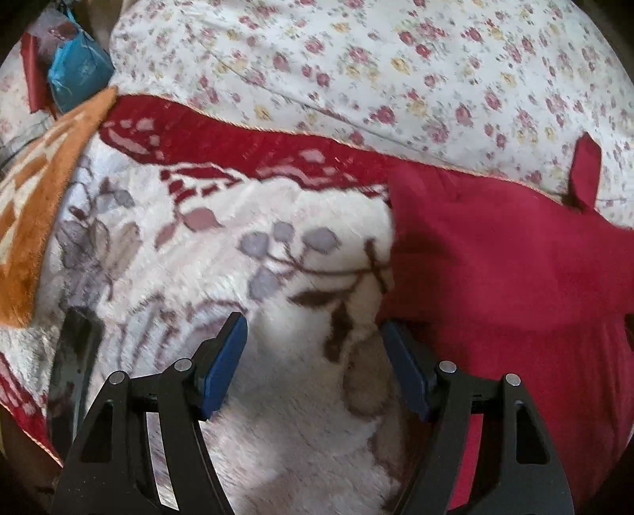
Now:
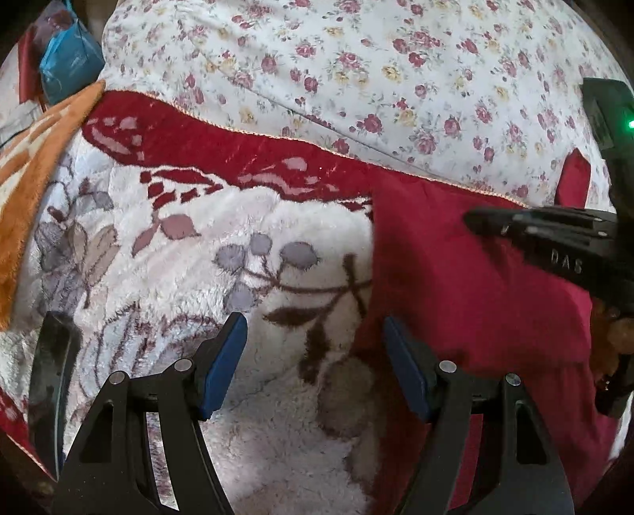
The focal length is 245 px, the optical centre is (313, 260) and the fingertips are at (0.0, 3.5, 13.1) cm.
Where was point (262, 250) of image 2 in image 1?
[285, 237]
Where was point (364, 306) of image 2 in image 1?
[385, 286]
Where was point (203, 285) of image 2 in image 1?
[228, 271]
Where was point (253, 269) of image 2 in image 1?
[277, 255]
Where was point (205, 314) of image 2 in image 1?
[231, 299]
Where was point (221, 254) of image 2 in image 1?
[245, 242]
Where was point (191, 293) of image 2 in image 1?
[217, 280]
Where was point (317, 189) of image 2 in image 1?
[336, 180]
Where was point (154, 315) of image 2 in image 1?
[179, 303]
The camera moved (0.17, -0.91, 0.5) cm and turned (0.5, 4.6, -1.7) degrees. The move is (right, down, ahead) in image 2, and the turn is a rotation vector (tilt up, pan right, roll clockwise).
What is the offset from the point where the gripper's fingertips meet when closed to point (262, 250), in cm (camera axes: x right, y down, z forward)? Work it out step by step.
In image 1: (285, 237)
Lens distortion: small
Without the rotation = (285, 237) rotated by (-0.5, -4.6, 1.7) degrees = (266, 238)
Parallax in y = 238 - 250 = -12 px
Pixels from centre = 238 - 260 = -22 px
Depth = (focal length * move down - pixels from centre * move ahead) / parallax = (245 * (-0.91) - (-22) * 0.5) / (-12) = (-222.95 - (-11)) / (-12) = -211.95 / (-12) = 17.7 cm
Right of the camera = (x - centre x) * depth / focal length = (262 - 313) * 17.7 / 245 = -3.7 cm
Down from the camera = (y - centre y) * depth / focal length = (250 - 260) * 17.7 / 245 = -0.7 cm
Offset = (right, down, depth) - fingertips = (-3.7, -0.7, 17.7) - (0.0, 3.5, 13.1) = (-3.7, -4.2, 4.6) cm
Between the fingers? no
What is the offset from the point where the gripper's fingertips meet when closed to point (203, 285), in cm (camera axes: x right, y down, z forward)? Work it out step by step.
In image 1: (228, 271)
Lens distortion: too large to triangulate
Depth by eye ~ 14.4 cm
Right of the camera ~ -7.1 cm
Down from the camera ~ 1.6 cm
Offset = (right, down, depth) - fingertips = (-7.1, 1.6, 14.4) - (0.0, 3.5, 13.1) = (-7.1, -1.9, 1.3) cm
Between the fingers? no
